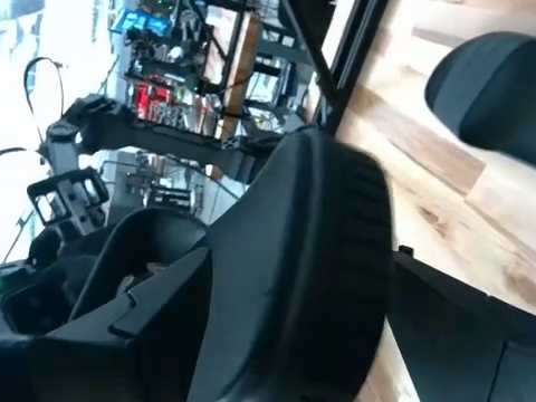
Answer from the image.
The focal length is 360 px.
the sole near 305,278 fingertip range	1.1 inches.
